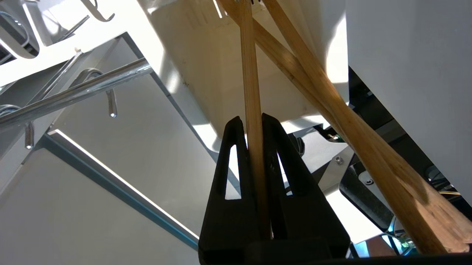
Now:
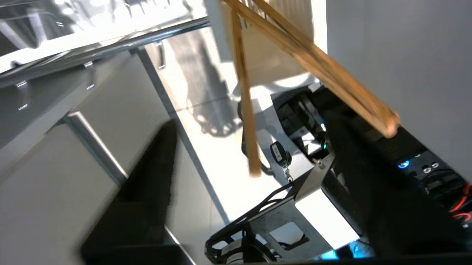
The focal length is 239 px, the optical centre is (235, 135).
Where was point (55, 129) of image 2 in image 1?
[33, 155]
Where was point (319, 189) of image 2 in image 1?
[337, 190]
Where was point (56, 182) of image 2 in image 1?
[45, 216]
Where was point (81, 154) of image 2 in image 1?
[70, 175]
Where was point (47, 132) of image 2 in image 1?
[25, 162]
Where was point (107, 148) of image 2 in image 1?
[101, 159]
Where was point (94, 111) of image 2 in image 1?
[79, 121]
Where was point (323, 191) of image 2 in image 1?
[342, 192]
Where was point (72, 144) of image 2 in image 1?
[57, 168]
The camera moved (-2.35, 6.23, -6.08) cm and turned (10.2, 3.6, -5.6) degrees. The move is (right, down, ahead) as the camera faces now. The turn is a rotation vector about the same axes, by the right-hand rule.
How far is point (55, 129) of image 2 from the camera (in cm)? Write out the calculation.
Match in image 1: (33, 155)
Lens distortion: small
With the camera's turn undone = (33, 155) rotated by (-10.2, -3.6, 5.6) degrees = (-3, 179)
Disparity in x = -3 − 55 = -58 px
Pixels from centre = -3 − 235 = -238 px
Depth = (focal length × move right − pixels from centre × move ahead) ÷ disparity = (239 × (-2.35) − (-238) × (-6.08)) ÷ (-58) = (-561.65 − 1447.04) ÷ (-58) = -2008.69 ÷ (-58) = 34.6 cm
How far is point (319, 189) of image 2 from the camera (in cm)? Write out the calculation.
Match in image 1: (337, 190)
Lens distortion: small
With the camera's turn undone = (337, 190) rotated by (-10.2, -3.6, 5.6) degrees = (317, 245)
Disparity in y = 245 − 189 = 56 px
Pixels from centre = 245 − 135 = 110 px
Depth = (focal length × move down − pixels from centre × move ahead) ÷ disparity = (239 × 6.23 − 110 × (-6.08)) ÷ 56 = (1488.97 − (-668.8)) ÷ 56 = 2157.77 ÷ 56 = 38.5 cm
